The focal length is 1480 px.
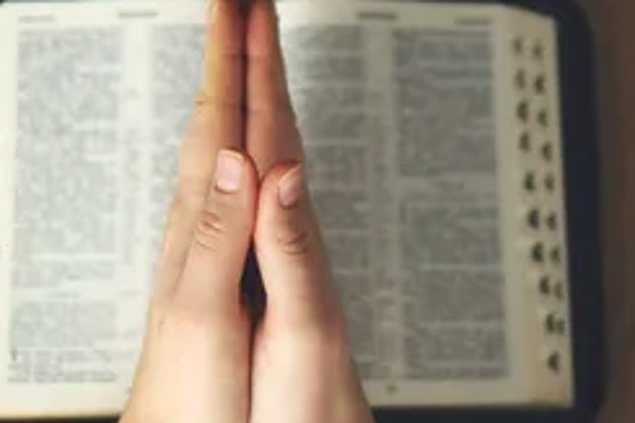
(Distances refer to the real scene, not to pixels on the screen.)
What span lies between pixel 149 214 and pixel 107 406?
9 centimetres

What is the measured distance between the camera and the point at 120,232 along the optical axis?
25.6 inches

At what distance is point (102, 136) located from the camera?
655 mm

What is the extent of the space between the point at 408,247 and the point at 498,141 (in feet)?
0.21

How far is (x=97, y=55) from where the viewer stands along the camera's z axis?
66 cm

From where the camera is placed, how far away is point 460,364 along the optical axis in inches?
25.7

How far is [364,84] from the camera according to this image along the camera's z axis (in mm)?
663

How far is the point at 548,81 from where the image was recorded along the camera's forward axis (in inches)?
26.6

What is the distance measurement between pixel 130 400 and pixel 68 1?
0.18 m

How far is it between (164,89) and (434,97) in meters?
0.12

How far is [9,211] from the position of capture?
649mm

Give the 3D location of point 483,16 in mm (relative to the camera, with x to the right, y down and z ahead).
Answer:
(75, -88, 673)

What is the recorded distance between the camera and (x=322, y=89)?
662 mm

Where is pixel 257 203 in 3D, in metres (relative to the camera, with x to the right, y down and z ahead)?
(-0.02, 0.00, 0.59)

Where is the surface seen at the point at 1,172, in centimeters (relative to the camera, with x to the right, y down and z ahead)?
(-14, -2, 65)

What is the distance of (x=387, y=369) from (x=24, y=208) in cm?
17

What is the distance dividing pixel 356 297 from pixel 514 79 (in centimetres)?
12

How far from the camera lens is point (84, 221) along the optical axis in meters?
0.65
